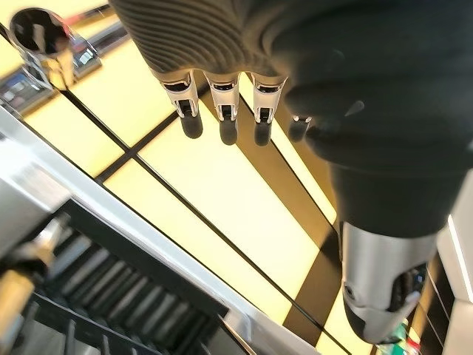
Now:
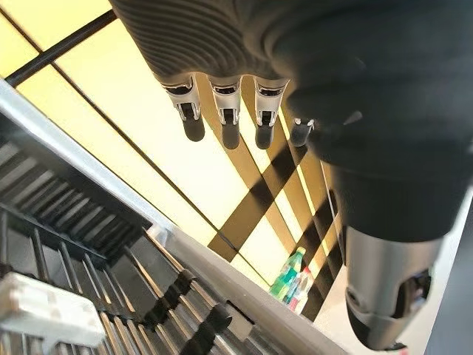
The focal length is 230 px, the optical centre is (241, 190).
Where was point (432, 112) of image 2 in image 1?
on the gripper
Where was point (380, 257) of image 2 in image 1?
on the gripper
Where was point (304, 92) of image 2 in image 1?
on the gripper
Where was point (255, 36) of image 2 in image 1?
on the gripper
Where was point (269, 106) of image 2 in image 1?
moved
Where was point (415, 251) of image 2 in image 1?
on the gripper
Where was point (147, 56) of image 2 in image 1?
on the gripper
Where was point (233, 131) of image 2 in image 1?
on the gripper
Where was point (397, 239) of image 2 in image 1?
on the gripper
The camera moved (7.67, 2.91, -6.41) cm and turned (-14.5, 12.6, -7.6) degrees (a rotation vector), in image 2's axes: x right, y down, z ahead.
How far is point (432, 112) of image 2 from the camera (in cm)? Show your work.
In image 1: it moves with the camera, so can't triangulate
Depth by eye ≈ 5.1 cm
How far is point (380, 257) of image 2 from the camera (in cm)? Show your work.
In image 1: it moves with the camera, so can't triangulate
Depth by eye ≈ 7.4 cm
